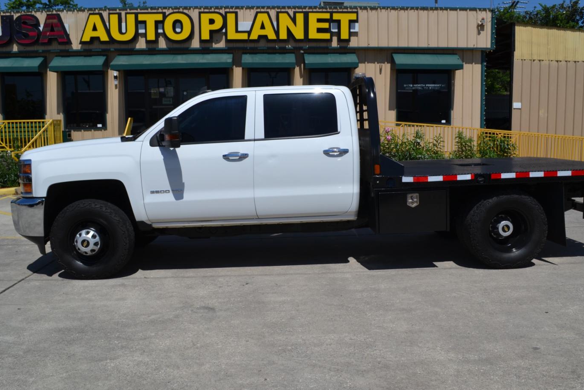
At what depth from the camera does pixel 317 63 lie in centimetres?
1726

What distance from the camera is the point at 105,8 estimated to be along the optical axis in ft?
57.8

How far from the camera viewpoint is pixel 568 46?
18.2 metres

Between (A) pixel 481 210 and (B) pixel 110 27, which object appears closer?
(A) pixel 481 210

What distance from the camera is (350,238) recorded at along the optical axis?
879cm

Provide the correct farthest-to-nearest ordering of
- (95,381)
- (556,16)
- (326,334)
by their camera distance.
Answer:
(556,16) → (326,334) → (95,381)

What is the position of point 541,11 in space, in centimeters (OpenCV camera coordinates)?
(1571, -1153, 3733)

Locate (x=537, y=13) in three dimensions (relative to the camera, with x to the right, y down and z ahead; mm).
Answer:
(15707, -11562, 37985)

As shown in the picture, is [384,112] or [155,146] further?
[384,112]

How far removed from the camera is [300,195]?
21.9 ft

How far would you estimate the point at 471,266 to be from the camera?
276 inches

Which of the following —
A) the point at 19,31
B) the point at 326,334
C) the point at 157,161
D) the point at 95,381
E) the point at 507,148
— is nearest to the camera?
the point at 95,381

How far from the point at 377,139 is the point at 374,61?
11.8 m

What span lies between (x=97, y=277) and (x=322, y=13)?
41.7 feet

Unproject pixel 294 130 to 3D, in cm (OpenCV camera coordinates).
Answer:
(3, -72, 673)

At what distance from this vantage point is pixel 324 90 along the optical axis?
6.81 metres

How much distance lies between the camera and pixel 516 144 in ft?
53.6

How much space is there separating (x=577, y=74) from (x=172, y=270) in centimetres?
1585

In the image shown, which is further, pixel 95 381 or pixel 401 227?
pixel 401 227

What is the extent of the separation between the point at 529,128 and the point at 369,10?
6160mm

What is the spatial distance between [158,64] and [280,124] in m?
11.4

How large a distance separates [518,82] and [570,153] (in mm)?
2675

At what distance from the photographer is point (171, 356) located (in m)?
4.51
